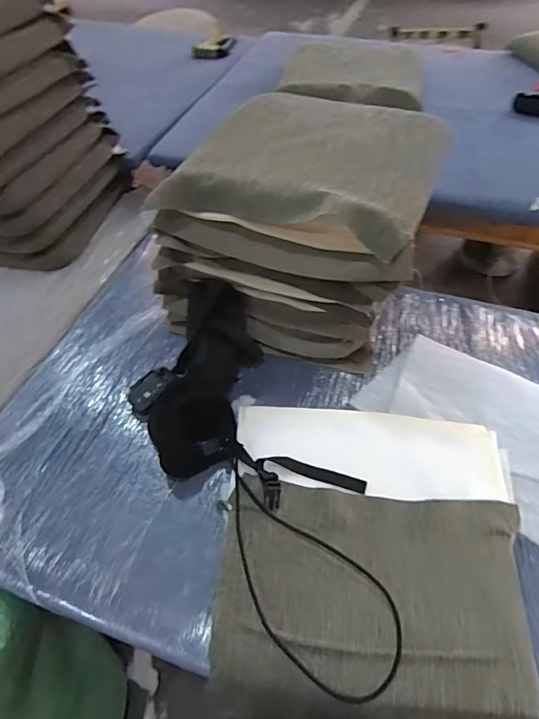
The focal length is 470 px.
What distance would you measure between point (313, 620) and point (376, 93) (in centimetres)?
134.8

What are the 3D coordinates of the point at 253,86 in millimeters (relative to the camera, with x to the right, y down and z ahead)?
(-53, -917, 1565)

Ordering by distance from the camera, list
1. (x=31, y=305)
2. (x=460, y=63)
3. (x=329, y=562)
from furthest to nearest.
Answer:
(x=460, y=63) → (x=31, y=305) → (x=329, y=562)

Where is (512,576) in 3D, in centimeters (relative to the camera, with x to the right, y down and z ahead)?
(35.9, 32.0, 68.8)

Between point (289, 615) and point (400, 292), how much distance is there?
760mm

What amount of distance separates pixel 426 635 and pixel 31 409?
0.815 meters

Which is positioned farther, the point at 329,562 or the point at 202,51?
the point at 202,51

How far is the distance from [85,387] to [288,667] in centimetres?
65.4

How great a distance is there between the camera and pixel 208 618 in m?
0.715

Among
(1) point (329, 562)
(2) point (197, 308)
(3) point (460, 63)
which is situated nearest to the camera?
(1) point (329, 562)

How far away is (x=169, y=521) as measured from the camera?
0.809 m

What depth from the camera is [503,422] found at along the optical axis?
2.850ft

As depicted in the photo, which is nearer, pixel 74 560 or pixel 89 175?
pixel 74 560

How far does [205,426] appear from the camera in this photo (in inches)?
34.29

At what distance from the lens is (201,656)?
26.96 inches

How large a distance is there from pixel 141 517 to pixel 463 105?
1505 millimetres

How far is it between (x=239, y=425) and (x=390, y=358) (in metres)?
0.371

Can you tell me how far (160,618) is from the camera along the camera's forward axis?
717 millimetres

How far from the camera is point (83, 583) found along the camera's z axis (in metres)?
0.752

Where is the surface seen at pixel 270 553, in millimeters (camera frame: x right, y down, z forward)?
(2, 293, 702)

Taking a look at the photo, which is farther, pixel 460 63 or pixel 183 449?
pixel 460 63

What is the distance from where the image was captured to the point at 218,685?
0.619 m

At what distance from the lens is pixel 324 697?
597 millimetres
